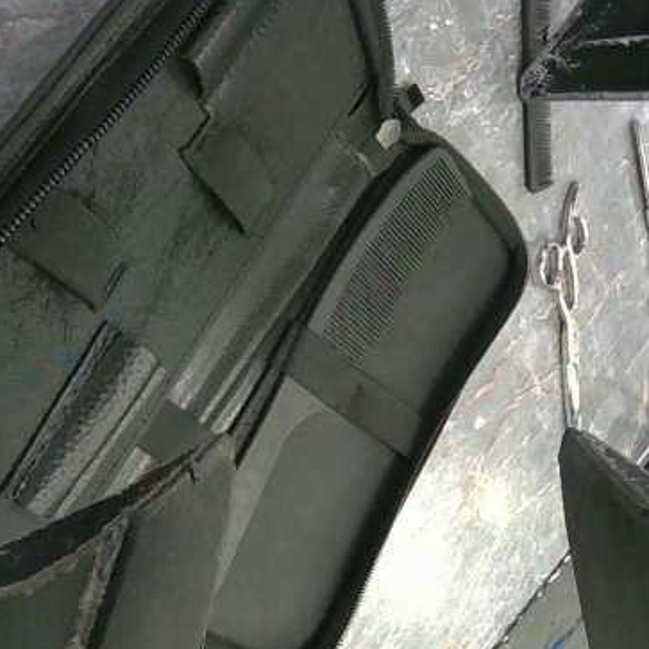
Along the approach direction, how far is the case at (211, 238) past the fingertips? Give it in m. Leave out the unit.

0.088

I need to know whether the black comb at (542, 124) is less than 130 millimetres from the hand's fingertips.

Nope.

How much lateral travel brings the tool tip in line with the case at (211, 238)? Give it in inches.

2.3 to the left

